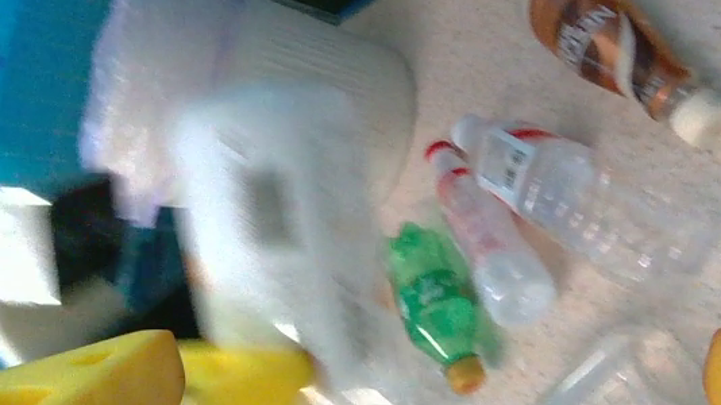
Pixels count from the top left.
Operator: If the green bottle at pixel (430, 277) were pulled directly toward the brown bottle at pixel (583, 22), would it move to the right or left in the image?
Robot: right
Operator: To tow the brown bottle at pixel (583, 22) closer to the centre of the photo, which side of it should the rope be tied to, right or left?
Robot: left
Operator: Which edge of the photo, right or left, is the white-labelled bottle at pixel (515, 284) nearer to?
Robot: right
